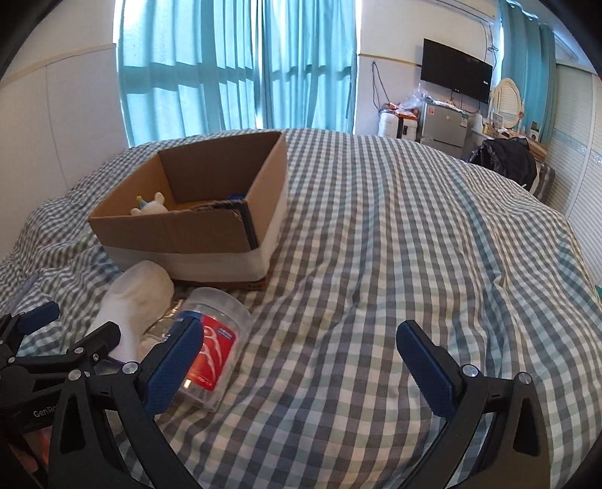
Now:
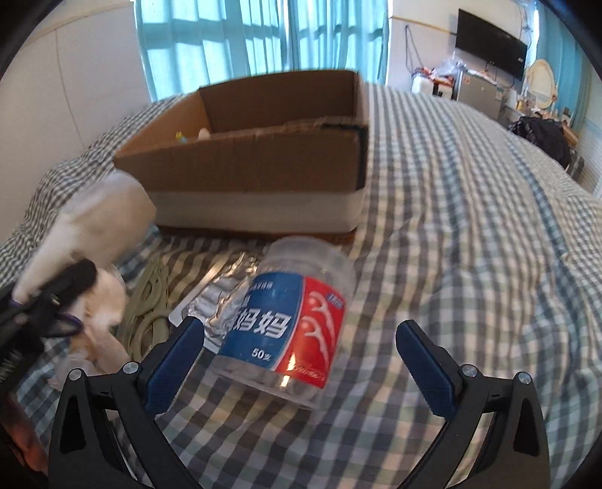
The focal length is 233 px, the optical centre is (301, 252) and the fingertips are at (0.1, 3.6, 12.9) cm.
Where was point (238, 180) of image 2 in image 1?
[169, 244]
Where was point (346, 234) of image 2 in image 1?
[256, 282]
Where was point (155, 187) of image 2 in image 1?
[116, 244]
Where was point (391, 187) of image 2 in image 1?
[311, 237]
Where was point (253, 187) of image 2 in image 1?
[179, 250]
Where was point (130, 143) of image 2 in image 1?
[101, 204]
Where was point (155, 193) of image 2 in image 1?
[117, 249]
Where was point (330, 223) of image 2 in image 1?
[240, 274]
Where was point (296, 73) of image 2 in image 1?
[232, 139]
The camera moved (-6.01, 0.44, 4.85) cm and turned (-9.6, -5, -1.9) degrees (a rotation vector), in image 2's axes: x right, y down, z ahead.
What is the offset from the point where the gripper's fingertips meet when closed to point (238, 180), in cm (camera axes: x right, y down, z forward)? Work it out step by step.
Same point in image 1: (169, 244)
Lens distortion: too large to triangulate
Depth ≈ 14.5 cm
Right of the camera ≈ -4.1 cm
Down from the camera ≈ -4.8 cm
From the fingertips = (right, down, depth) - fingertips = (-4.1, -4.8, 14.5) - (0.1, 3.6, 12.9) = (-4.2, -8.4, 1.6) cm
Would the fingertips close on that exact spot? no
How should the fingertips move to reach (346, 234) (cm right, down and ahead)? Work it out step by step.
Same point in image 1: (256, 282)
Lens distortion: small
Without the rotation = (256, 282) rotated by (9.6, 5, 1.9) degrees = (277, 241)
Disparity in x = 277 - 346 = -69 px
Pixels from centre = 277 - 301 = -24 px
Depth = (focal length × move right - pixels from centre × move ahead) / disparity = (233 × (-6.01) - (-24) × 4.85) / (-69) = (-1400.33 - (-116.4)) / (-69) = -1283.93 / (-69) = 18.6 cm
Right of the camera = (x - centre x) × depth / focal length = (346 - 301) × 18.6 / 233 = 3.6 cm
Down from the camera = (y - centre y) × depth / focal length = (234 - 252) × 18.6 / 233 = -1.4 cm
From the fingertips = (right, down, depth) - fingertips = (3.6, -1.4, 18.6) - (0.1, 3.6, 12.9) = (3.5, -5.0, 5.7) cm
Would the fingertips close on that exact spot? no
